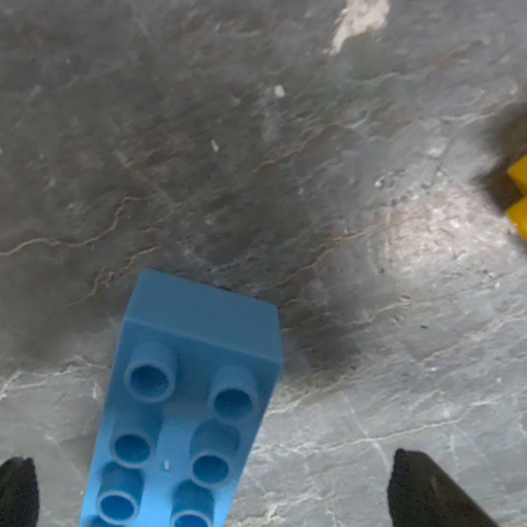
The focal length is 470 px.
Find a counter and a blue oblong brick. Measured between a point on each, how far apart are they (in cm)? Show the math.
Counter: at (198, 37), depth ≈ 8.7 cm
Blue oblong brick: at (179, 432), depth ≈ 9.5 cm
Offset across the image ≈ 7.2 cm
Depth offset = 9.5 - 8.7 = 0.8 cm
Straight-line distance = sqrt(offset across the image^2 + depth offset^2) = sqrt(7.2^2 + 0.8^2) = 7.2 cm
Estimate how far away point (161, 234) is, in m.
0.101
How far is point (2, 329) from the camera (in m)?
0.113
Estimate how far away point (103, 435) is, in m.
0.097
